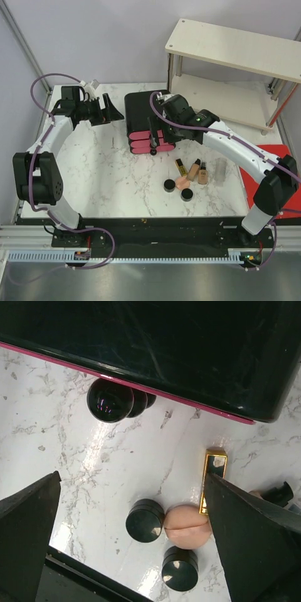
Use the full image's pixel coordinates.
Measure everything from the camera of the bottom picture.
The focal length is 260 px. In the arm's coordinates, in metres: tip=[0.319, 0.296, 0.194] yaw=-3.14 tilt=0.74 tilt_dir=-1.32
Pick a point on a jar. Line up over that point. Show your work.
Jar: pixel (144, 520)
Going straight down, the gripper lands at: (164, 437)
Offset right in the image ≈ -0.019 m
Offset up in the image ≈ -0.097 m
Image right, in the arm's axes = (cos(yaw), sin(yaw)) = (cos(-3.14), sin(-3.14)) = (-1.000, -0.002)
Image up, in the arm's axes = (-sin(yaw), cos(yaw)) = (0.002, -1.000)
Move = offset right × image right + offset up × image up = -0.019 × (-1.000, -0.002) + (-0.097) × (0.002, -1.000) = (0.019, 0.097) m
Goal = tip + move = (0.319, 0.296) + (0.019, 0.097) = (0.338, 0.393) m
Length of the move = √(0.019² + 0.097²) = 0.099 m
Lined up before moving (within 0.02 m)? 0.099 ≥ 0.02, so no
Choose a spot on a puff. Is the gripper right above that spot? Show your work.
Puff: pixel (186, 525)
Going straight down, the gripper lands at: (164, 437)
Offset right in the image ≈ 0.032 m
Offset up in the image ≈ -0.109 m
Image right, in the arm's axes = (cos(yaw), sin(yaw)) = (cos(-3.14), sin(-3.14)) = (-1.000, -0.002)
Image up, in the arm's axes = (-sin(yaw), cos(yaw)) = (0.002, -1.000)
Move = offset right × image right + offset up × image up = 0.032 × (-1.000, -0.002) + (-0.109) × (0.002, -1.000) = (-0.032, 0.109) m
Goal = tip + move = (0.319, 0.296) + (-0.032, 0.109) = (0.287, 0.405) m
Length of the move = √((-0.032)² + 0.109²) = 0.114 m
Lined up (within 0.02 m)? 0.114 ≥ 0.02, so no
